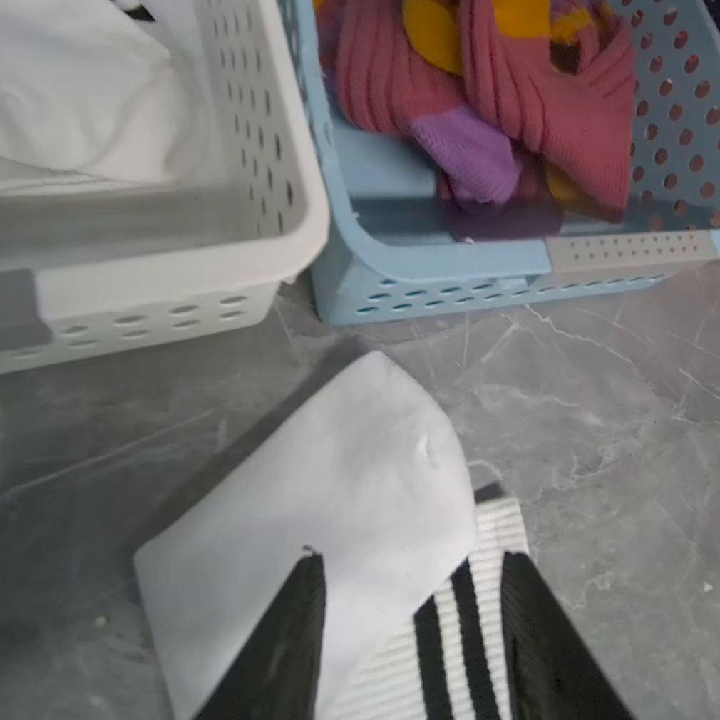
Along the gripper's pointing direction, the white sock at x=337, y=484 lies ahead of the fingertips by 6.8 centimetres.
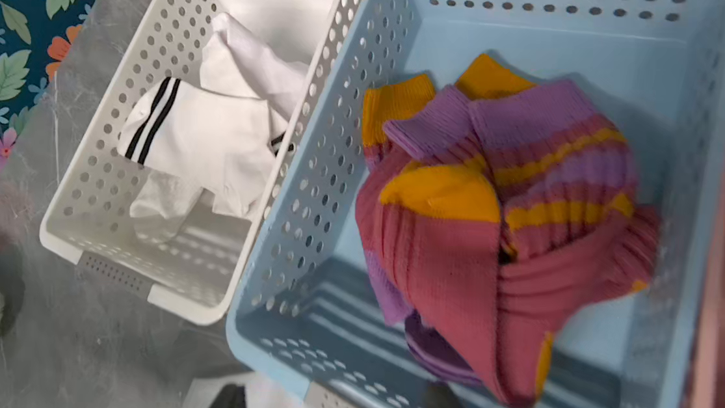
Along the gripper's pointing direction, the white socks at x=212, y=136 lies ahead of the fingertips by 27.5 centimetres.
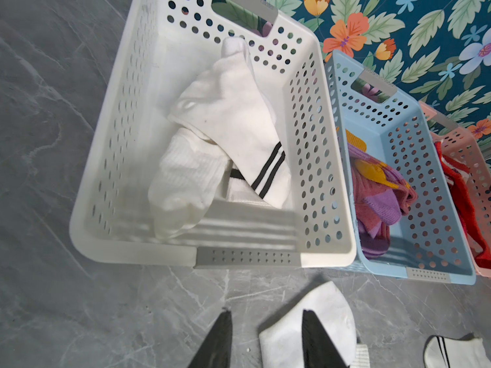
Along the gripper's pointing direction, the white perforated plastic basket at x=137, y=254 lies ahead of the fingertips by 3.4 centimetres.
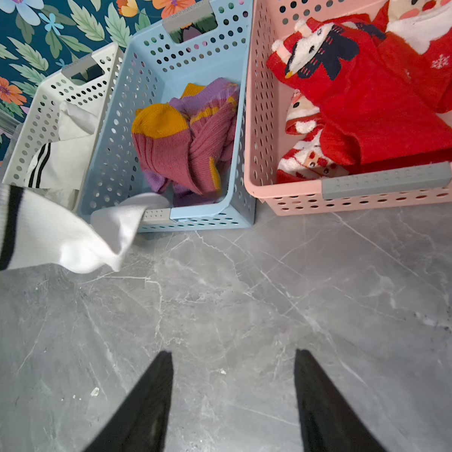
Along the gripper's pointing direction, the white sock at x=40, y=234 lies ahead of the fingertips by 12.7 centimetres.
